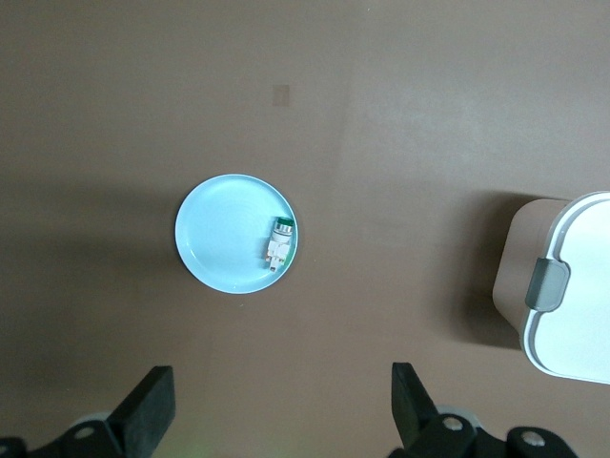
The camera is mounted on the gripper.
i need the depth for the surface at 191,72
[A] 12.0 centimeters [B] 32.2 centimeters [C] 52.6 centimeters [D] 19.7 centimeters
C

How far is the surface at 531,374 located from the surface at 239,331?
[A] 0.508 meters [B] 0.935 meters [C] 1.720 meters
A

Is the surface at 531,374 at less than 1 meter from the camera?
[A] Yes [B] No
A

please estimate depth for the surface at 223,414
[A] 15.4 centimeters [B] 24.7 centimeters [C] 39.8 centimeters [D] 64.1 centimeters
D

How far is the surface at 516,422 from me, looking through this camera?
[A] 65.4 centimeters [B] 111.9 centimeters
A

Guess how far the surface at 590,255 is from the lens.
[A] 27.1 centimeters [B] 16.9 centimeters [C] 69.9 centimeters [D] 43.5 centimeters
D

